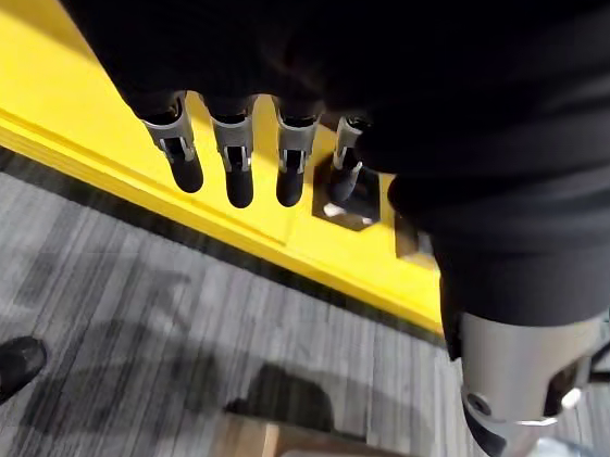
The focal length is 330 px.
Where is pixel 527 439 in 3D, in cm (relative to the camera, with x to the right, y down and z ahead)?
(7.4, 7.1, 10.6)

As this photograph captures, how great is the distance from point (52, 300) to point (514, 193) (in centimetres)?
62.6

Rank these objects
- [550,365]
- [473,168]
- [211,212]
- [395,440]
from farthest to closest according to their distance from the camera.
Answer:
[395,440]
[211,212]
[550,365]
[473,168]

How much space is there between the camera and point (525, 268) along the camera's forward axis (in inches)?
2.80

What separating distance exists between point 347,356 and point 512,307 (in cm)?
70.1

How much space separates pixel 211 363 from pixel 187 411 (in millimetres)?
83

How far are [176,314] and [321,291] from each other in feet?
1.041

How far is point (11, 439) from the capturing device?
16.84 inches

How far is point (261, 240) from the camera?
19.44 inches

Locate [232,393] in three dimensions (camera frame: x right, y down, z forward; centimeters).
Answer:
(-13.2, 29.8, 57.6)

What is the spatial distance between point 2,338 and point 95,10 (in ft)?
1.933

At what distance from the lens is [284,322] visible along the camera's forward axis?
673mm

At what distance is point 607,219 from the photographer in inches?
2.34

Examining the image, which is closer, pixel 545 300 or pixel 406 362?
pixel 545 300

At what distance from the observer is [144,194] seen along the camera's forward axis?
17.75 inches

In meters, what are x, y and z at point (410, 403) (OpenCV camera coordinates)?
(0.255, 0.424, 0.773)

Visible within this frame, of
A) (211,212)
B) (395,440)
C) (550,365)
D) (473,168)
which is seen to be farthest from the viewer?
(395,440)

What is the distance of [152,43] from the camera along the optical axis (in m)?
0.073

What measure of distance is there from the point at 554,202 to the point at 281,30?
0.196ft

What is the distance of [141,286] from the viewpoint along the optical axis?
0.566 m

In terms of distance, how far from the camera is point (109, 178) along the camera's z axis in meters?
0.442

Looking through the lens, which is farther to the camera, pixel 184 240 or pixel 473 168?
pixel 184 240

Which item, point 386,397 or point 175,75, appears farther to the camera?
point 386,397
